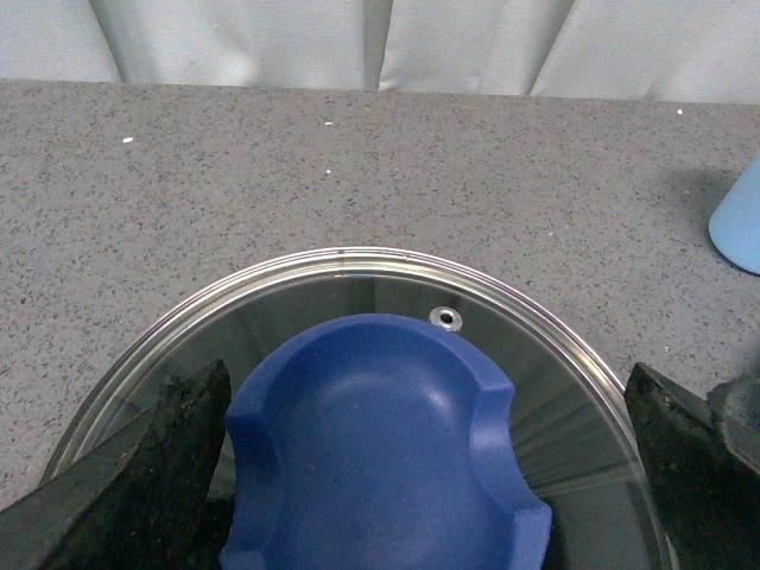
Prompt: Tell me the sideways offset of the knob @ (380, 451) relative to the end effector.
Response: Left 10 mm.

